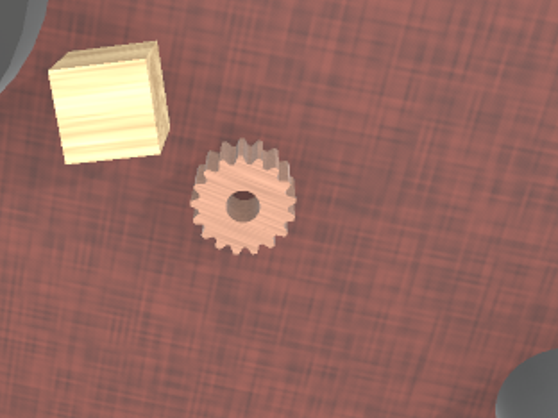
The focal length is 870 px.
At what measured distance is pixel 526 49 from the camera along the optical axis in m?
0.243

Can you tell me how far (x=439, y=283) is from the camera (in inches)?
10.53

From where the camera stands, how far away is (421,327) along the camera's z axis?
0.273 metres

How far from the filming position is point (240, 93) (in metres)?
0.246

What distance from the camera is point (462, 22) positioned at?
0.786 ft
